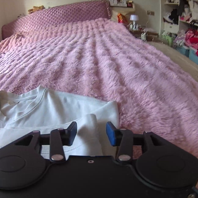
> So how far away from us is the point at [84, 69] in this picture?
351 millimetres
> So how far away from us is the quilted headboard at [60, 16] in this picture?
1362 millimetres
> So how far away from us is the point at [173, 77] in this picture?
274 millimetres
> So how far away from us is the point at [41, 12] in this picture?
1272 millimetres
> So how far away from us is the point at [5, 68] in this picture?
505 millimetres
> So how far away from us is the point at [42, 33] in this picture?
1210 millimetres
